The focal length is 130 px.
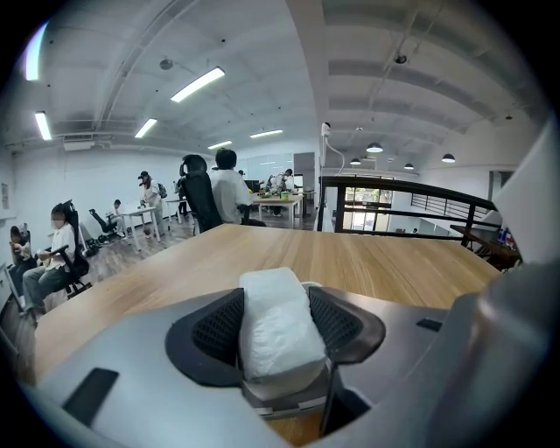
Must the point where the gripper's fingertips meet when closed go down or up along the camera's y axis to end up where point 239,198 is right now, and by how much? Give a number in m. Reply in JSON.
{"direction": "up", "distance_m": 0.280}

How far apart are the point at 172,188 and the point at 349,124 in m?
7.017

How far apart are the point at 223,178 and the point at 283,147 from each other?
483.5 cm

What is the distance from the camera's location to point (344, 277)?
0.257m

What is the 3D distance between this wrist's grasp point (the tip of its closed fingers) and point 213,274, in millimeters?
242

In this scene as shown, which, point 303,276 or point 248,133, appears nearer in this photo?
point 303,276

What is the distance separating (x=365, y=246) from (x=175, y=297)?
530 mm

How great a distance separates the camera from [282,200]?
1.769 m

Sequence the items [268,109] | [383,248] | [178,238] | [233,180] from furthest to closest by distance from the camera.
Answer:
[268,109]
[178,238]
[233,180]
[383,248]

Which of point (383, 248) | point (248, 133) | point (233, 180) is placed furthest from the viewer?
point (248, 133)

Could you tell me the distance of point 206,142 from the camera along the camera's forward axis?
495.5 centimetres

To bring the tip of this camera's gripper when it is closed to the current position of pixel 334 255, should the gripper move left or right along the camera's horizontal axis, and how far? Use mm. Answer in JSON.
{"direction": "right", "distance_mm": 154}

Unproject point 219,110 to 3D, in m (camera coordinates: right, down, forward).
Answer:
(-1.883, -3.678, 3.336)

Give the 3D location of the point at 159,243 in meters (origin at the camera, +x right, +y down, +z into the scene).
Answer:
(-2.403, 0.419, 2.177)

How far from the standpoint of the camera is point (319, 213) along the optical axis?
99.9cm

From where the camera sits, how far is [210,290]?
0.232 m

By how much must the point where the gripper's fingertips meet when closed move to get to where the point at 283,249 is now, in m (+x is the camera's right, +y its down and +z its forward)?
(0.013, 0.027, 0.284)

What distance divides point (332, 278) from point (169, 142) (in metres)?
6.227

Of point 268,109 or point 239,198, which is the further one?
point 268,109

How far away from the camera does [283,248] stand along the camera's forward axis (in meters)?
0.404

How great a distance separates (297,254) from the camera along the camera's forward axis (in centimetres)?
36.5

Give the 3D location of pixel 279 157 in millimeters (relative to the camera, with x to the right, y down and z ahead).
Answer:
(103, -2735, 5121)

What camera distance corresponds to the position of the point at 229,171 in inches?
43.37

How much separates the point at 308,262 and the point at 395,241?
38.6cm

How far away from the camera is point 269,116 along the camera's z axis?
4034 mm

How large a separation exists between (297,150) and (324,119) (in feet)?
10.785

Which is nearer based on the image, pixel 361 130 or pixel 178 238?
pixel 178 238
